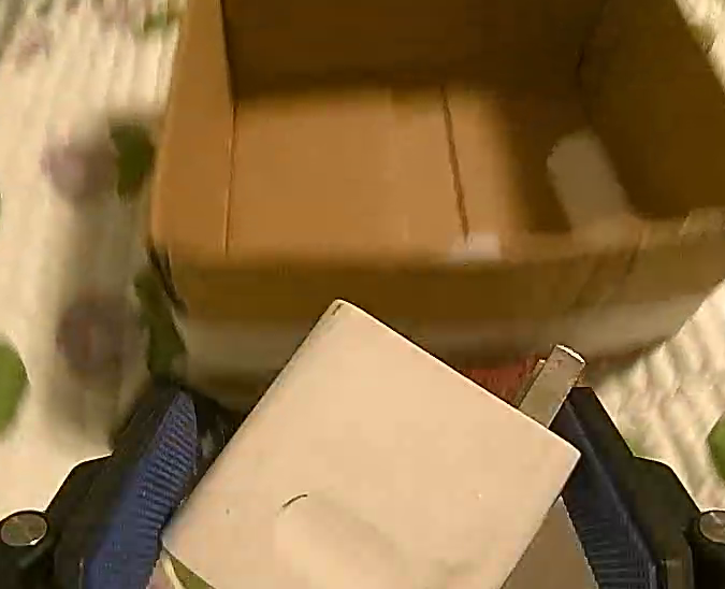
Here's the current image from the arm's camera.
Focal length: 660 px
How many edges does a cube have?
12 edges

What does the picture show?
A gripper with blue ridged pads holds a white, square-faced adapter in front of an open cardboard box on a pale, patterned cloth.

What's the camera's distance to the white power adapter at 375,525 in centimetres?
about 9.2 cm

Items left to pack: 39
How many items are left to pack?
39 items

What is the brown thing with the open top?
It is a cardboard box.

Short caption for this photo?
Gripper holding a white adapter by a box

